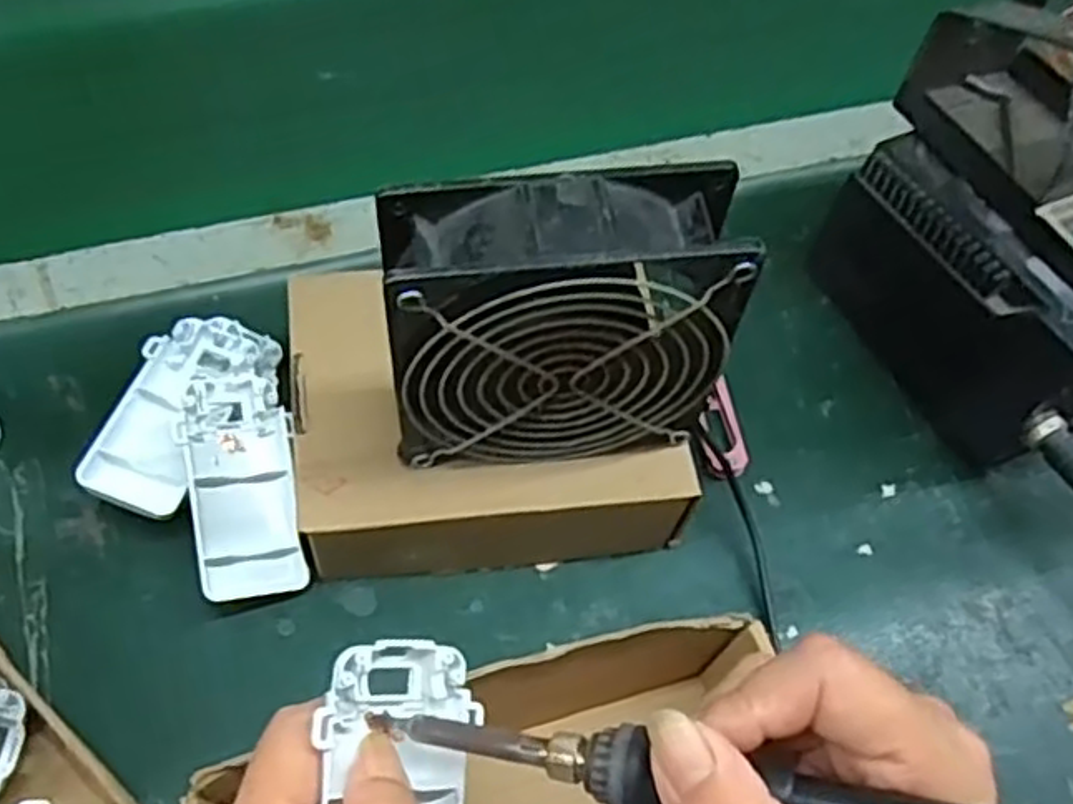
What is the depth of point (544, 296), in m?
0.326
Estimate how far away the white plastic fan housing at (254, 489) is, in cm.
41.5
